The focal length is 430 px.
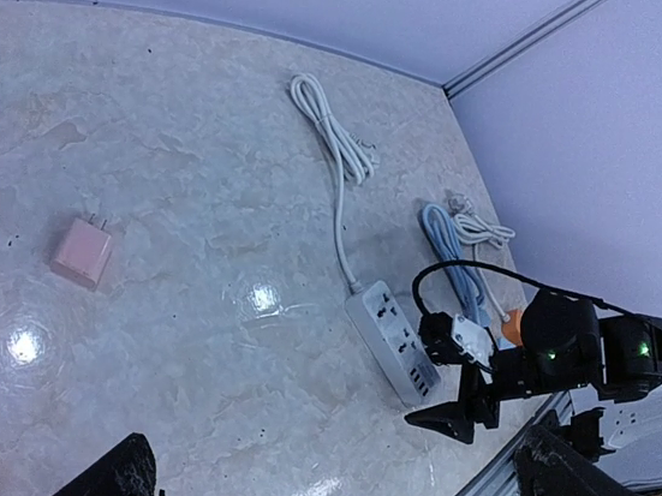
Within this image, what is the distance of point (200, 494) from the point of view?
0.309m

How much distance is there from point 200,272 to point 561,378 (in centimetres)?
36.5

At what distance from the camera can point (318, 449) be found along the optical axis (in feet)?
1.303

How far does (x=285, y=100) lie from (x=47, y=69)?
309 millimetres

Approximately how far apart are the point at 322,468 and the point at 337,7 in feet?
2.081

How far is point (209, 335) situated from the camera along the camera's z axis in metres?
0.371

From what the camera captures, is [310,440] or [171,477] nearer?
[171,477]

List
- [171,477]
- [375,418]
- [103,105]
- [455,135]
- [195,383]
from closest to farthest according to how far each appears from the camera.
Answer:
[171,477]
[195,383]
[103,105]
[375,418]
[455,135]

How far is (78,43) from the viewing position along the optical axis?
371 millimetres

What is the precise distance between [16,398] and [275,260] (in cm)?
28.9

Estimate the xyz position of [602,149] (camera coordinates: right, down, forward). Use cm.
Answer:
(55.1, -20.0, 72.5)

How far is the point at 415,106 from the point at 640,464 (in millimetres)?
917

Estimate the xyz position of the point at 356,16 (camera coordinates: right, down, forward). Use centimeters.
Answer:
(4.2, -38.2, 62.8)

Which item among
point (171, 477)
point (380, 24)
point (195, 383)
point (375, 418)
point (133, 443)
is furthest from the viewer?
point (380, 24)

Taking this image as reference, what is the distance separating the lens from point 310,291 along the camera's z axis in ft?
1.522

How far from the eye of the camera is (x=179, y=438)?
31.8 centimetres

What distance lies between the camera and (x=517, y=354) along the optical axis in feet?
1.324

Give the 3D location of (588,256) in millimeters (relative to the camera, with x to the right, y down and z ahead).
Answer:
(531, 17, 768)

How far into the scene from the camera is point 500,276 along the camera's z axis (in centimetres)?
76.2

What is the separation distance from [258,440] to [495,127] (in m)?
0.832

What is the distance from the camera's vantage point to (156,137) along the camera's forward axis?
0.403 meters

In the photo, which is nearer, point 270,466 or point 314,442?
point 270,466
